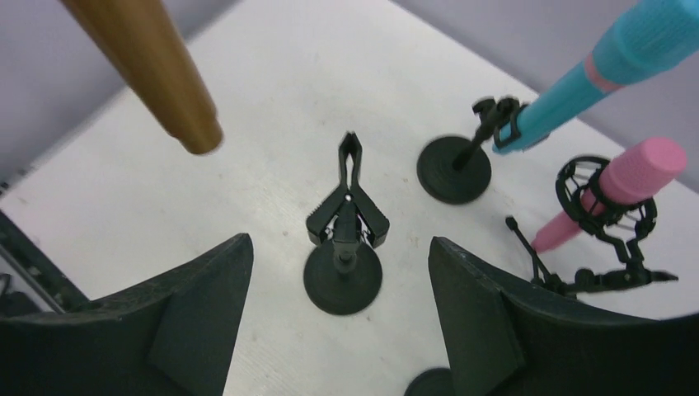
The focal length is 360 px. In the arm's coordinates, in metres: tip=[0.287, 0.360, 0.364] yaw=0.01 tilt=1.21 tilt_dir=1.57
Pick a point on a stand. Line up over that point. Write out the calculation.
Stand: pixel (343, 282)
Going straight down, the gripper lands at: (336, 298)
Gap right in the image ≈ 0.009 m
Gap up in the image ≈ 0.021 m
Image right, in the arm's axes = (cos(yaw), sin(yaw)) = (cos(0.01), sin(0.01)) = (1.000, 0.010)
Image up, in the arm's axes = (-sin(yaw), cos(yaw)) = (-0.010, 1.000)
Move = gap right × image right + gap up × image up = 0.009 × (1.000, 0.010) + 0.021 × (-0.010, 1.000) = (0.009, 0.021) m
New position = tip + move = (0.287, 0.360) + (0.009, 0.021) = (0.296, 0.381) m
Length of the move = √(0.009² + 0.021²) = 0.023 m
Lined up already (within 0.02 m)? 0.023 ≥ 0.02, so no
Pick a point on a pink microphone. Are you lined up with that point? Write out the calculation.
Pink microphone: pixel (639, 172)
Going straight down, the gripper lands at: (336, 298)
Gap right in the image ≈ 0.262 m
Gap up in the image ≈ 0.090 m
Image right, in the arm's axes = (cos(yaw), sin(yaw)) = (cos(0.01), sin(0.01)) = (1.000, 0.010)
Image up, in the arm's axes = (-sin(yaw), cos(yaw)) = (-0.010, 1.000)
Move = gap right × image right + gap up × image up = 0.262 × (1.000, 0.010) + 0.090 × (-0.010, 1.000) = (0.261, 0.093) m
New position = tip + move = (0.287, 0.360) + (0.261, 0.093) = (0.548, 0.453) m
Length of the move = √(0.261² + 0.093²) = 0.277 m
Lined up (within 0.02 m)? 0.277 ≥ 0.02, so no
